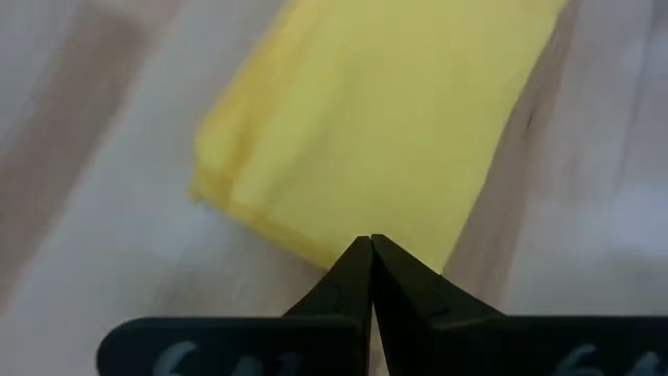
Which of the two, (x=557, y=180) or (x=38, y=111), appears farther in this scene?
(x=557, y=180)

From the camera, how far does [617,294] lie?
6.30 inches

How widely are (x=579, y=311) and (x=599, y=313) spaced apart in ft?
0.035

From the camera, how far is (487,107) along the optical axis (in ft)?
0.492

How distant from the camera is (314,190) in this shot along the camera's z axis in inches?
4.98

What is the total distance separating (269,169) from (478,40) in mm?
112

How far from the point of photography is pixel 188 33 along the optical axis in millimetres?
142

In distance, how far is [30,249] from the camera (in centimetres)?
11.8

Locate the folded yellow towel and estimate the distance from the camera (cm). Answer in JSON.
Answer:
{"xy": [377, 115], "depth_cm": 13.4}

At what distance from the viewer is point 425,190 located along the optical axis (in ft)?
0.445

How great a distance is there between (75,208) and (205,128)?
5.5 cm

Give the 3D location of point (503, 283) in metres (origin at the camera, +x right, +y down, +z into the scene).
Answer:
(0.074, 0.041, 0.150)

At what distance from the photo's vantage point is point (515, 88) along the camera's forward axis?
156 mm

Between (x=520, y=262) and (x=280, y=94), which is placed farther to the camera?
(x=520, y=262)

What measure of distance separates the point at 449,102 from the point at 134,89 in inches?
5.09

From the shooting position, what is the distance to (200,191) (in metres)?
0.131

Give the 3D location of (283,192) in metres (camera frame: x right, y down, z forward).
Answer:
(-0.020, 0.000, 0.124)
